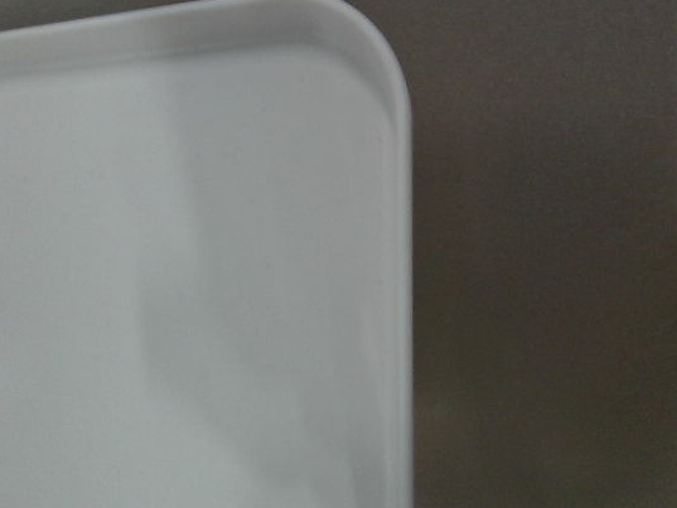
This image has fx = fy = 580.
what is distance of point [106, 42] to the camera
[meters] Roughly 0.205 m.
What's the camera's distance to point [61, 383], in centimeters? Roughly 21.1 cm.
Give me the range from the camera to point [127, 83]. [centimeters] Roughly 20.5 cm.
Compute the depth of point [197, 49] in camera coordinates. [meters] Roughly 0.199 m.
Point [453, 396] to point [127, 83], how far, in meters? Roughly 0.157 m.
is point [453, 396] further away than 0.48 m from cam No.
